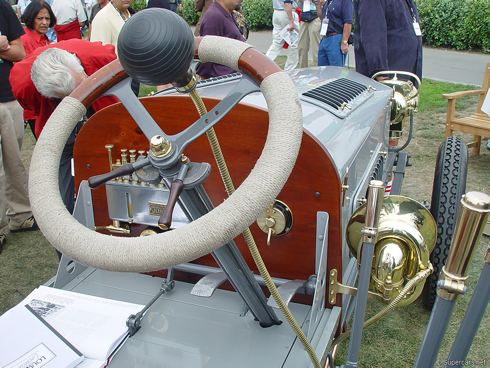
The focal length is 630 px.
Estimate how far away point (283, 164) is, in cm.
106.1
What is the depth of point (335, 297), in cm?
157.7
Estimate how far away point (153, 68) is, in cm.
106.4
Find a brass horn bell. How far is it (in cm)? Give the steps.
Location: (395, 245)
Edge pixels: (391, 300), (399, 196)
Size in pixels = sqrt((399 - 391)^2 + (300 - 196)^2) = 104 px
Real size ≈ 25.1 cm
Distance from the camera = focal length * real size / size in pixels = 630 * 25.1 / 104 = 152.0 cm
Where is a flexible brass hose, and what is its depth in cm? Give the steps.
Location: (389, 306)
Edge pixels: (329, 349), (432, 269)
Size in pixels = sqrt((432 - 329)^2 + (349 - 269)^2) = 130 px
Real size ≈ 29.6 cm
Distance from the camera = focal length * real size / size in pixels = 630 * 29.6 / 130 = 143.4 cm
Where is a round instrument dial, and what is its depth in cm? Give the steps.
Location: (276, 219)
Edge pixels: (261, 229), (290, 209)
Size in pixels = sqrt((290 - 261)^2 + (229 - 209)^2) = 35 px
Real size ≈ 8.8 cm
Distance from the camera = focal length * real size / size in pixels = 630 * 8.8 / 35 = 158.4 cm
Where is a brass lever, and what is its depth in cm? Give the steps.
Location: (170, 204)
Edge pixels: (162, 229), (179, 179)
Size in pixels = sqrt((179 - 162)^2 + (229 - 179)^2) = 53 px
Real size ≈ 9.3 cm
Distance from the camera = focal length * real size / size in pixels = 630 * 9.3 / 53 = 110.5 cm
